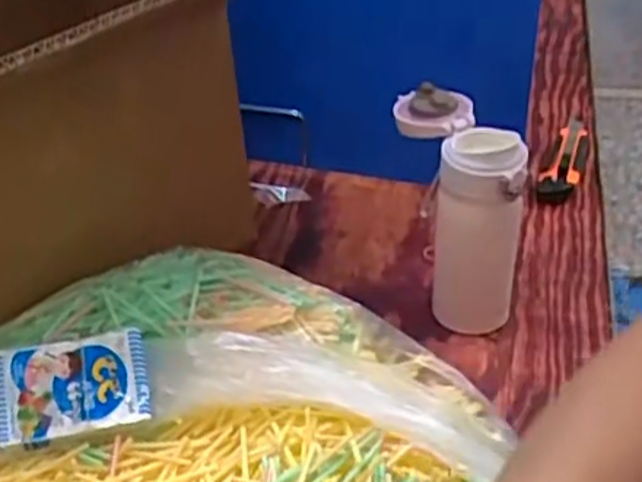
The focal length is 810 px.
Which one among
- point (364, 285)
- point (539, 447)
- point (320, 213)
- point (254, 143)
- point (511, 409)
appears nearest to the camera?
point (539, 447)

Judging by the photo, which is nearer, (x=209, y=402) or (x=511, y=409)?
(x=209, y=402)

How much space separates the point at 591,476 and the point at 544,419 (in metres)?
0.033

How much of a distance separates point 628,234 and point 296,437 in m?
1.480

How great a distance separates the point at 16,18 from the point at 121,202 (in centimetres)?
27.0

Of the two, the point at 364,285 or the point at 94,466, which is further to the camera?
the point at 364,285

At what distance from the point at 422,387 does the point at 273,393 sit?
0.106 meters

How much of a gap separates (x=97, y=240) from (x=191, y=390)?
306 millimetres

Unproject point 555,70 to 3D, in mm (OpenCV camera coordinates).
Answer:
(309, -225, 1107)

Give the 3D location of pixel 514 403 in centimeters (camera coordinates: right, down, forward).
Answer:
(15.5, 13.1, 67.3)

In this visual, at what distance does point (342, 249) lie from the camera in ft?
2.842

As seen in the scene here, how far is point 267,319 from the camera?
2.018 feet

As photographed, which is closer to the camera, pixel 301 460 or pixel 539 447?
pixel 539 447

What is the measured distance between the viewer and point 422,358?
0.598 metres

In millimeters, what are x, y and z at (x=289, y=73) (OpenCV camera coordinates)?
(-33, -175, 854)

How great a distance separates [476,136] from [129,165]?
307mm

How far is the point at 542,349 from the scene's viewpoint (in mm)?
714

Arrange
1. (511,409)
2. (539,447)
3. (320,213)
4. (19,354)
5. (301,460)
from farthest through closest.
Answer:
(320,213), (511,409), (19,354), (301,460), (539,447)

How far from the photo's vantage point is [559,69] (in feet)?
3.638

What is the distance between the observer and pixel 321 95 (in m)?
0.908

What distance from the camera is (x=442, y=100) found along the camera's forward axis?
688 mm

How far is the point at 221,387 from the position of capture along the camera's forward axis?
0.561m

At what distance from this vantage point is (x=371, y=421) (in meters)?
0.546
